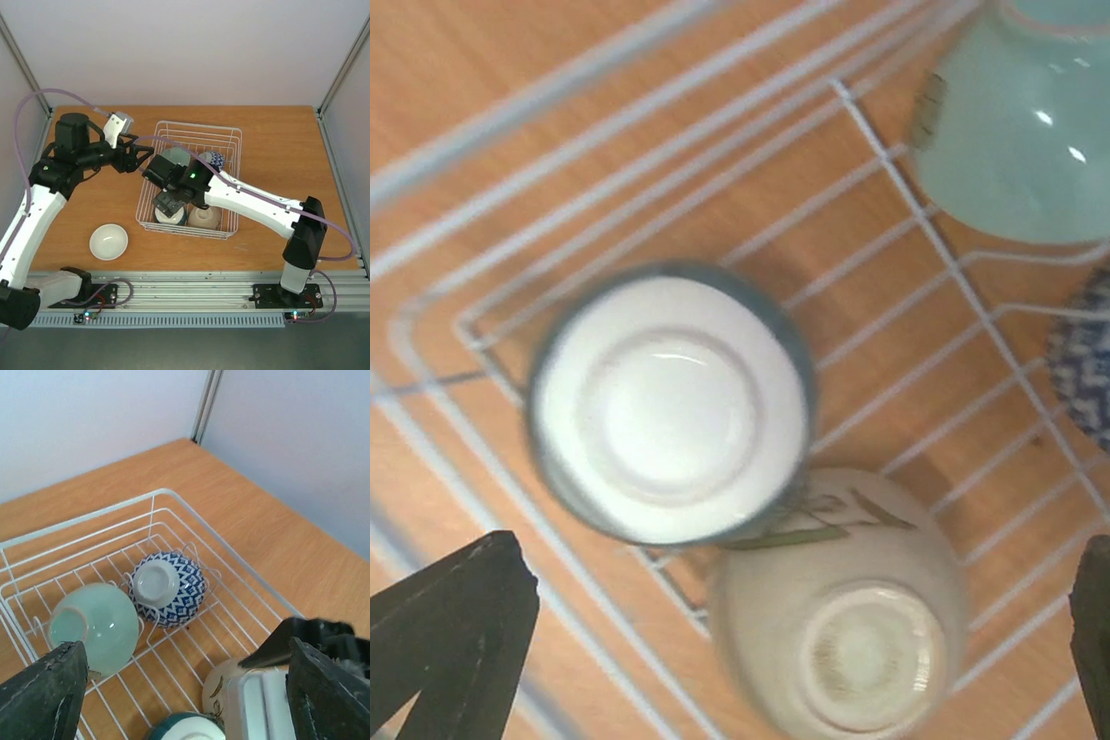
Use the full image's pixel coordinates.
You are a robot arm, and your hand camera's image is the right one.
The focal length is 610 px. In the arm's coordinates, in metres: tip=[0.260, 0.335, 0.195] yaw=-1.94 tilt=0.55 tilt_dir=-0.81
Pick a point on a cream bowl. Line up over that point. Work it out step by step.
Cream bowl: pixel (846, 617)
Where the gripper would land: (722, 477)
Offset right in the picture ≈ 0.043 m
Offset up in the picture ≈ -0.051 m
Picture right, in the arm's axes = (cos(yaw), sin(yaw)) = (cos(-1.94), sin(-1.94)) = (-0.361, -0.933)
Picture up, in the arm's axes = (-sin(yaw), cos(yaw)) = (0.933, -0.361)
Move = offset right × picture right + offset up × picture up = 0.043 × (-0.361, -0.933) + (-0.051) × (0.933, -0.361) = (-0.063, -0.022) m
Target = tip + move = (0.260, 0.335) + (-0.063, -0.022) = (0.197, 0.313) m
Length of the move = √((-0.063)² + (-0.022)²) = 0.067 m
Lined up to begin with (within 0.02 m)? 0.067 ≥ 0.02, so no
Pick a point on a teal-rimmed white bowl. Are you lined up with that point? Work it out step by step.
Teal-rimmed white bowl: pixel (671, 405)
Where the gripper would land: (722, 477)
Offset right in the picture ≈ -0.017 m
Offset up in the picture ≈ 0.025 m
Picture right, in the arm's axes = (cos(yaw), sin(yaw)) = (cos(-1.94), sin(-1.94)) = (-0.361, -0.933)
Picture up, in the arm's axes = (-sin(yaw), cos(yaw)) = (0.933, -0.361)
Move = offset right × picture right + offset up × picture up = -0.017 × (-0.361, -0.933) + 0.025 × (0.933, -0.361) = (0.029, 0.007) m
Target = tip + move = (0.260, 0.335) + (0.029, 0.007) = (0.289, 0.342) m
Length of the move = √(0.029² + 0.007²) = 0.030 m
Lined up (within 0.02 m)? 0.030 ≥ 0.02, so no
